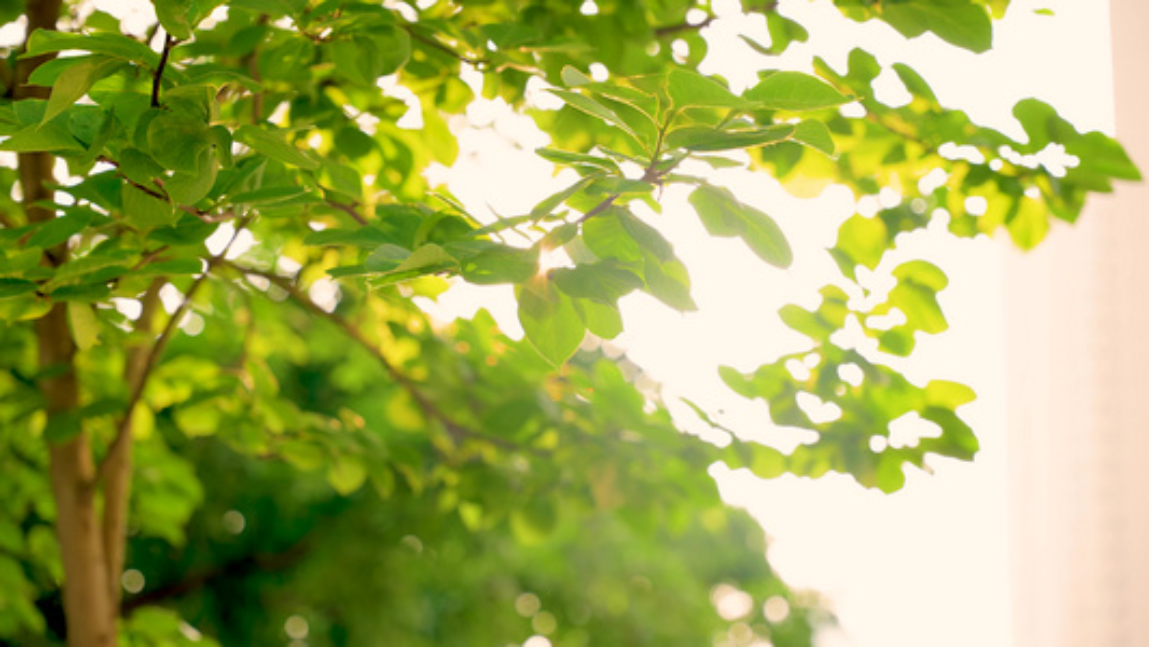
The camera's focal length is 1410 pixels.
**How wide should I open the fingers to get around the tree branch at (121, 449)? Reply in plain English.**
The width across the tree branch at (121, 449) works out to 0.022 meters.

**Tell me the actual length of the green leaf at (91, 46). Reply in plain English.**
The maximum extent of the green leaf at (91, 46) is roughly 0.071 meters.

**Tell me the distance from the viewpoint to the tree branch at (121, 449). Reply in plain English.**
In this image, the depth of the tree branch at (121, 449) is roughly 1.428 meters.

